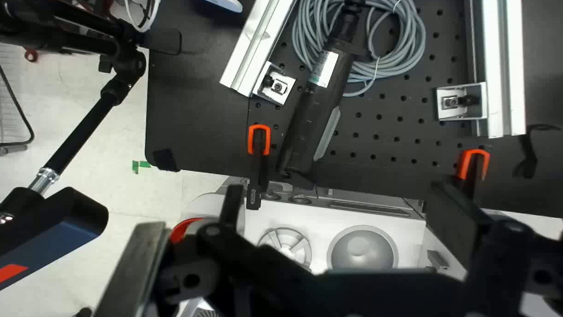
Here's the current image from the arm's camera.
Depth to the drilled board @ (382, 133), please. 0.431 metres
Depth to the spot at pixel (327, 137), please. 0.411 metres
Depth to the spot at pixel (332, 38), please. 0.384 metres
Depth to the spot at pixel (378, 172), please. 0.441 metres
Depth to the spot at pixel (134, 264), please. 0.094 metres
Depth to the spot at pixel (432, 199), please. 0.157 metres
